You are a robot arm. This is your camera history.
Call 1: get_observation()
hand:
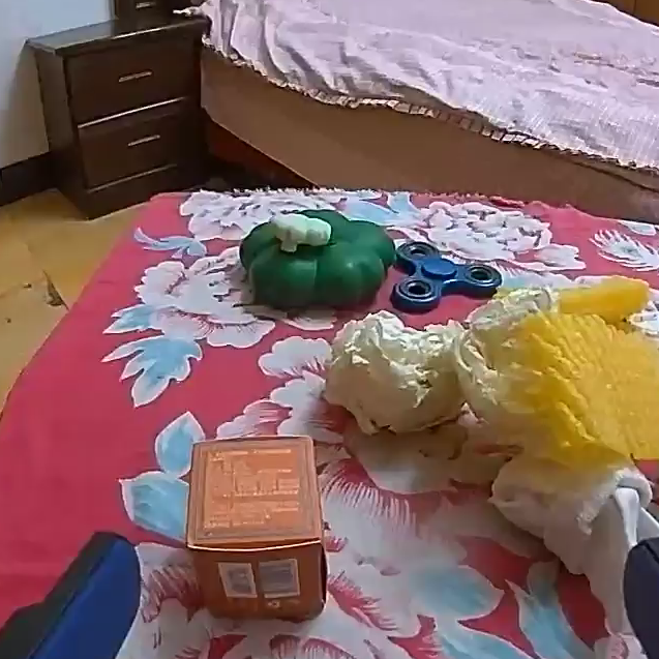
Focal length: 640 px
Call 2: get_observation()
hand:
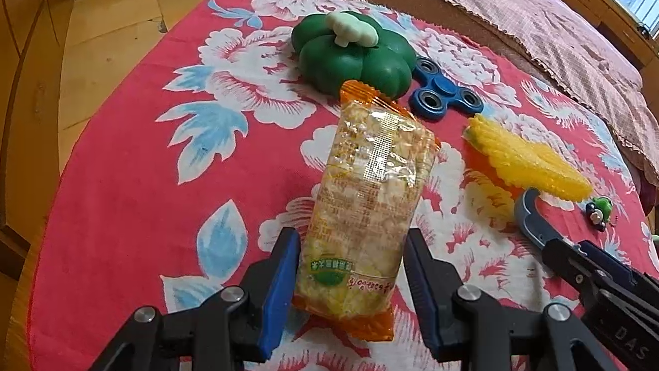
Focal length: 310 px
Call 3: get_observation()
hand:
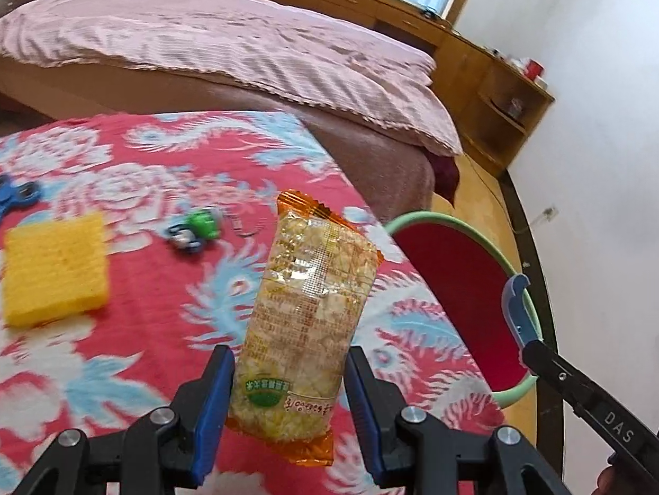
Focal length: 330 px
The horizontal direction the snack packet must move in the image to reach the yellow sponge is left.
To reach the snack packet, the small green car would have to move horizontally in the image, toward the right.
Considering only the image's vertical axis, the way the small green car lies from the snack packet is up.
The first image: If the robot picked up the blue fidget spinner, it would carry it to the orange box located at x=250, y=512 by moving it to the left in the frame.
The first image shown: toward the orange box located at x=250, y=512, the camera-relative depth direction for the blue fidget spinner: closer
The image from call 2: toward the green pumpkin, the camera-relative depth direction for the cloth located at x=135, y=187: farther
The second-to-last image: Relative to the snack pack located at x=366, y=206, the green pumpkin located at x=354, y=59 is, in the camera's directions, 0.5 centimeters left, 8.1 centimeters up and 7.5 centimeters forward.
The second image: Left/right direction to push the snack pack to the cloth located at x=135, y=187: left.
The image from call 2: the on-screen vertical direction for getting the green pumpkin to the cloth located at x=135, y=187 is down
